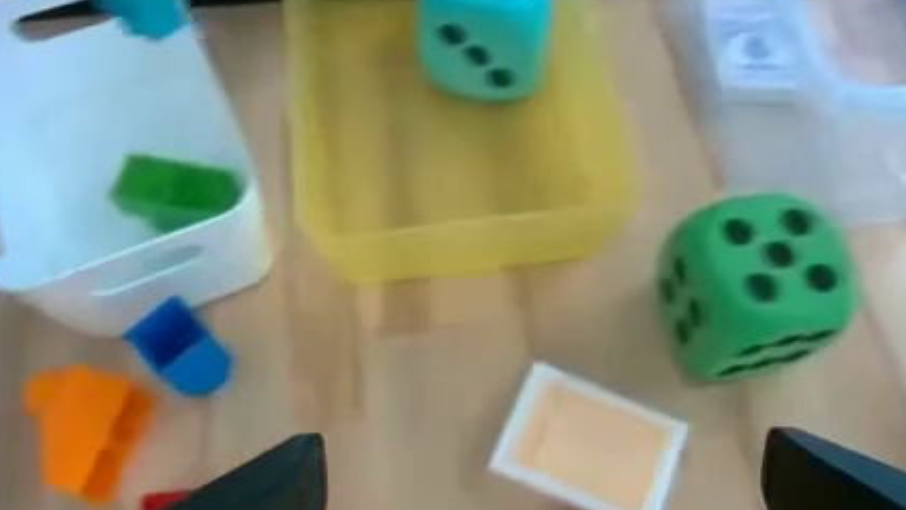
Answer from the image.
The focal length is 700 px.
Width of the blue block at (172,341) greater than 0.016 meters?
yep
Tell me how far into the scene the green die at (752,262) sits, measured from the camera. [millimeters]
348 millimeters
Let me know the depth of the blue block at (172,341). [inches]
14.2 inches
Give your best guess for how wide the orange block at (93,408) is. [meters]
0.057 meters
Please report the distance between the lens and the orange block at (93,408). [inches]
14.0 inches
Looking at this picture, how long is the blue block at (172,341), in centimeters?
5.5 centimeters
